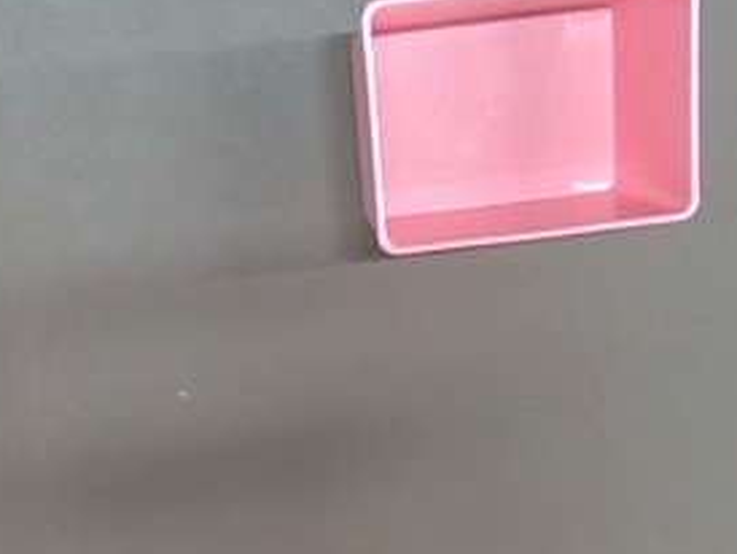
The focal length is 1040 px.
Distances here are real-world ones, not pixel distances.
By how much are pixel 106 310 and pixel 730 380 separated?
1.104 ft

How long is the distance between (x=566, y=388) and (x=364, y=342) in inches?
4.44

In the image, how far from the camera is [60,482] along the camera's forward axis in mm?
533

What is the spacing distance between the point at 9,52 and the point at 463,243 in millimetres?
237

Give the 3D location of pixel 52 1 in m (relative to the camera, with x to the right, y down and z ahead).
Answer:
(-0.153, -0.134, 0.503)

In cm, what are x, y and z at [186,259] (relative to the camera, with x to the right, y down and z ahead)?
(-9.3, -0.9, 53.2)

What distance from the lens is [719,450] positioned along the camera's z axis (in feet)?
1.98

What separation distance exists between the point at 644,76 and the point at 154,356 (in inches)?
10.74

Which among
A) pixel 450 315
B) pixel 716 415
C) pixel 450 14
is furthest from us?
pixel 716 415

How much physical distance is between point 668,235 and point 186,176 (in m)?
0.25

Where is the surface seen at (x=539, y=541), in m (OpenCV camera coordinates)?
(0.094, 0.148, 0.590)

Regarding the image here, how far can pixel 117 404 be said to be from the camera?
534 mm

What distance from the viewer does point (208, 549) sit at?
55.4 cm

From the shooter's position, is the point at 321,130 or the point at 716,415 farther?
the point at 716,415

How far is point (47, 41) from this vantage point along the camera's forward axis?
505mm

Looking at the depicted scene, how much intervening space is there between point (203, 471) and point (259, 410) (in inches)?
1.79

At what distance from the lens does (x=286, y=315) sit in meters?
0.55

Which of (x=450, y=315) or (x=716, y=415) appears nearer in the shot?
(x=450, y=315)

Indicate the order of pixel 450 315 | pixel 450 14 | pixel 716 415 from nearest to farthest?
1. pixel 450 14
2. pixel 450 315
3. pixel 716 415

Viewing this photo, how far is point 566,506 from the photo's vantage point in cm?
59.0

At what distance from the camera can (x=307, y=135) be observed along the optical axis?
1.759 ft

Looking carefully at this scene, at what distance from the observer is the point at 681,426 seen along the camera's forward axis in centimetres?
59.6
